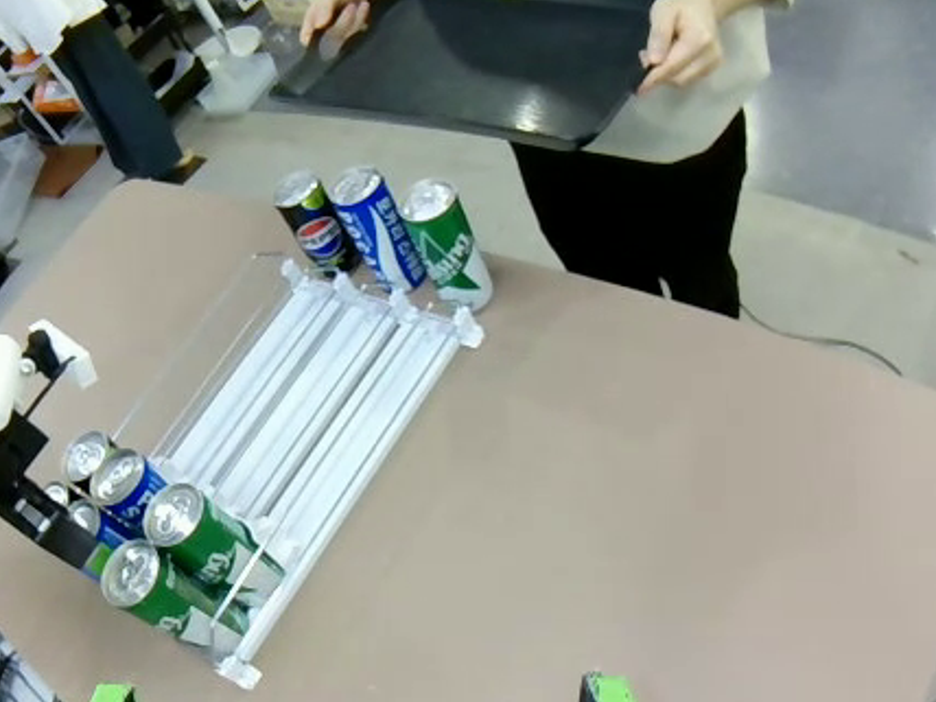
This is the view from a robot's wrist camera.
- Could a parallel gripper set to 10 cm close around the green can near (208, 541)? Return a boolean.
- True
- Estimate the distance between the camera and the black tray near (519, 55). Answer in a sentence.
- From the viewpoint of this photo, the black tray near (519, 55) is 71.1 cm away.
